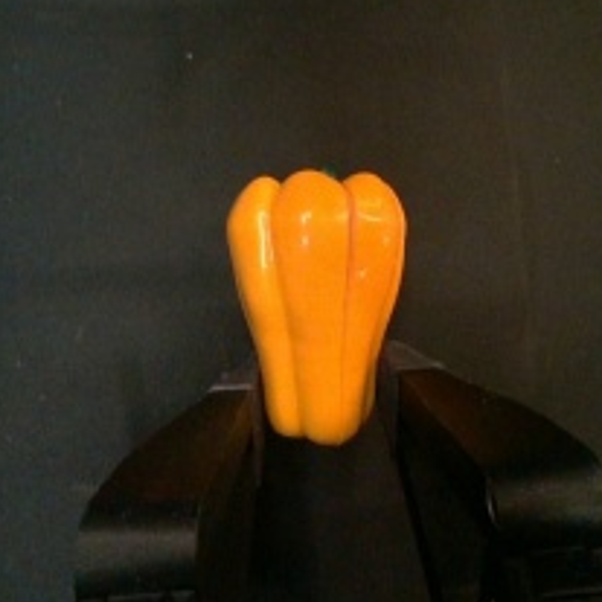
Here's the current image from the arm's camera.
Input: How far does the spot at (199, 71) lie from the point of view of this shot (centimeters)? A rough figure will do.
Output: Close to 16 centimeters.
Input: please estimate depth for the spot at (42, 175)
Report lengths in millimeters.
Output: About 151 millimeters.
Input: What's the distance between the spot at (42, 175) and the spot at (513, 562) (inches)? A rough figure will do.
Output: It comes to 6 inches.
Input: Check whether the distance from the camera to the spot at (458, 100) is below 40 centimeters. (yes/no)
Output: Yes
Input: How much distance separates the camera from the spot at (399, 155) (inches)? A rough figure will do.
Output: 7 inches.
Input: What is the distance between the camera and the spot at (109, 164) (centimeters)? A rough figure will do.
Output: Approximately 15 centimeters.
